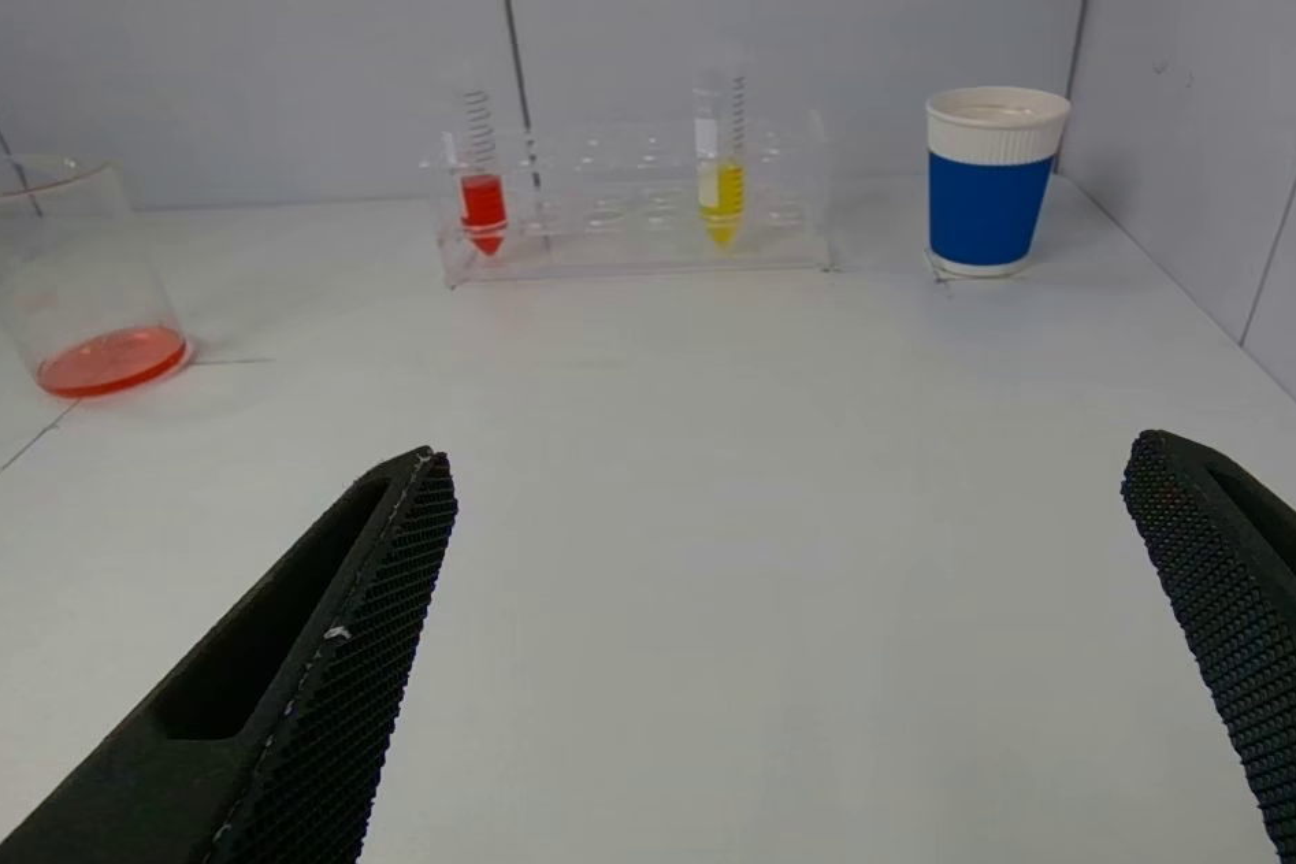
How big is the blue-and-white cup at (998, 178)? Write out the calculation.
True span ≈ 11.1 cm
Opposite edges: (998, 86), (998, 275)
Span in the image = 275 - 86 = 189 px
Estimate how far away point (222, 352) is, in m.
0.493
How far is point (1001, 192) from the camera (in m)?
0.488
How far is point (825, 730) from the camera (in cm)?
26.8
